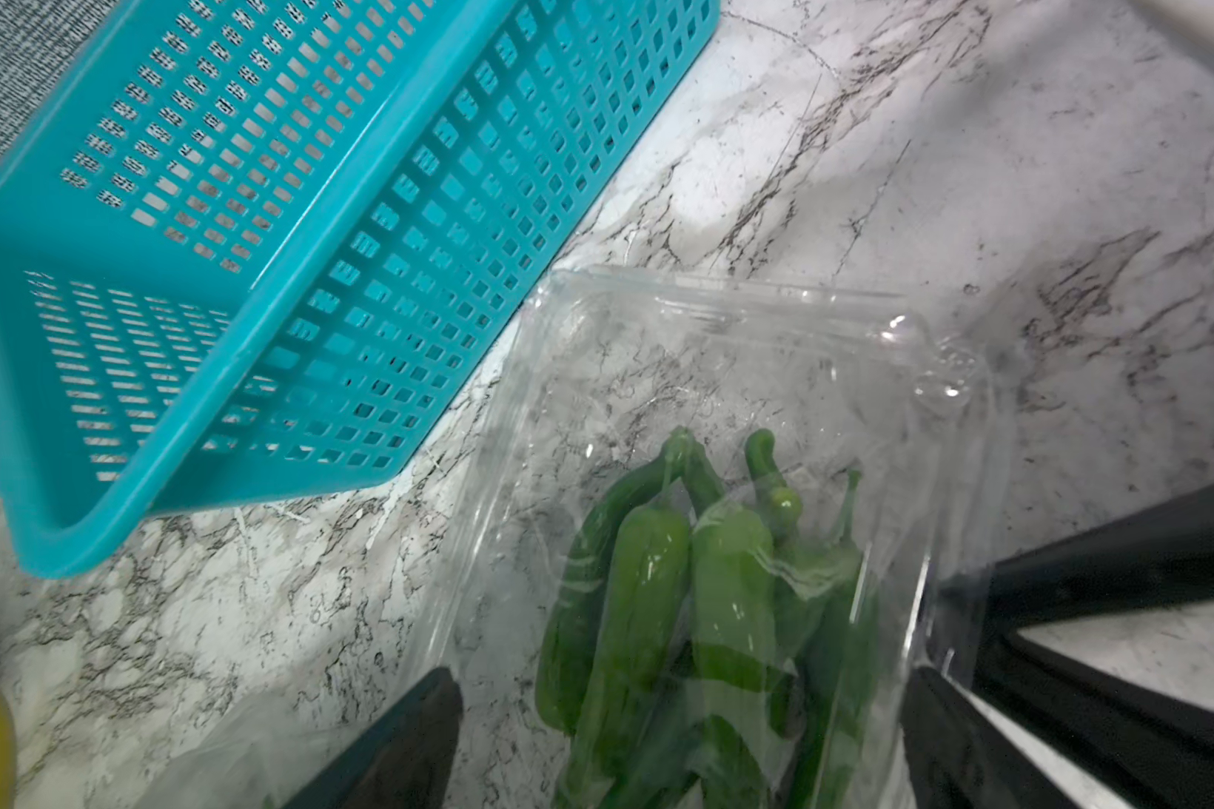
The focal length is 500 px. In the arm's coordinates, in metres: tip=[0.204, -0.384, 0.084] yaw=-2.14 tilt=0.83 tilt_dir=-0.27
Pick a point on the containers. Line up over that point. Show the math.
Containers: at (712, 344)
Spot straight below the gripper: (733, 644)
Gap right in the picture ~ -0.003 m
Gap up in the picture ~ 0.100 m
Picture right, in the arm's axes = (cos(yaw), sin(yaw)) = (cos(-2.14), sin(-2.14)) = (-0.539, -0.842)
Picture up, in the arm's axes = (-sin(yaw), cos(yaw)) = (0.842, -0.539)
Move = gap right * picture right + gap up * picture up = -0.003 * (-0.539, -0.842) + 0.100 * (0.842, -0.539) = (0.086, -0.051) m
New position = tip + move = (0.204, -0.384) + (0.086, -0.051) = (0.290, -0.435) m
Length of the move = sqrt(0.086**2 + (-0.051)**2) = 0.100 m
Lined up to begin with (within 0.02 m)? 0.100 >= 0.02, so no
